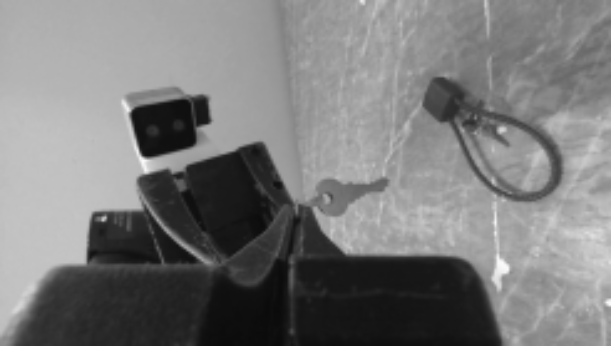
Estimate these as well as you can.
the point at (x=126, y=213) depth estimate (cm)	26.9
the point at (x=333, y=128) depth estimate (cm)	55.2
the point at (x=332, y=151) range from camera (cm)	57.3
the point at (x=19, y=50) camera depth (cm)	56.0
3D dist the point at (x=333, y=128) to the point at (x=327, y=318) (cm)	53.1
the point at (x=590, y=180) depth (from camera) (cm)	21.1
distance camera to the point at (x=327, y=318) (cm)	3.0
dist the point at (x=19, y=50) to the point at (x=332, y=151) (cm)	59.5
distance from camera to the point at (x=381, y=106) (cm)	41.5
